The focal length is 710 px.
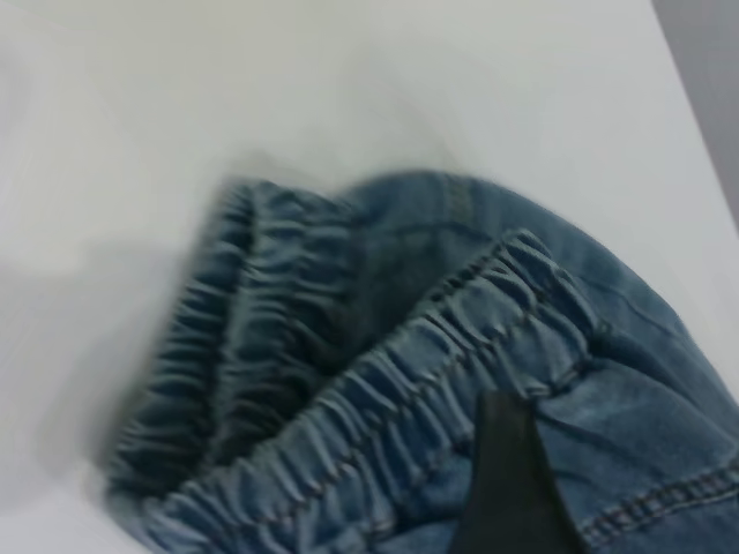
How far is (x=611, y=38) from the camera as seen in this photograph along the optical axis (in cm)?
38.2

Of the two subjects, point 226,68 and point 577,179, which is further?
point 577,179

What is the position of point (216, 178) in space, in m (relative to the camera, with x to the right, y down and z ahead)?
(-0.053, -0.035, 0.234)

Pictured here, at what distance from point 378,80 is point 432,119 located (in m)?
0.033

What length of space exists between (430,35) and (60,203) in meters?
0.164

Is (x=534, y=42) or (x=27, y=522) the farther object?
(x=534, y=42)

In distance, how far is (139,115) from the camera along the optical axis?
0.705 feet

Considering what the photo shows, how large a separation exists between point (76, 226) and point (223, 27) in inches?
3.17

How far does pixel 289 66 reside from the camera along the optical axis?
249 millimetres

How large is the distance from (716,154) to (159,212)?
1.433 ft

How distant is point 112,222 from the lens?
0.696 ft

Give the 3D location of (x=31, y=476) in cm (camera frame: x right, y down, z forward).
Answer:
(-9.8, 5.4, 20.3)

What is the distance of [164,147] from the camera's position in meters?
0.221

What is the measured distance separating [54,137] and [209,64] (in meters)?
0.055

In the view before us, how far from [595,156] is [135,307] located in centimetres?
26.2

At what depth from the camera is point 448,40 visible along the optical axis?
0.984 ft

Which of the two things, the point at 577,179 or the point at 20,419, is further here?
the point at 577,179

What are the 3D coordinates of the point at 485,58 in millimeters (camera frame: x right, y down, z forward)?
(48, -101, 316)

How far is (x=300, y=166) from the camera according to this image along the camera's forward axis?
256 millimetres

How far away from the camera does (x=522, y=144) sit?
13.35 inches

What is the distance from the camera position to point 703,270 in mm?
479
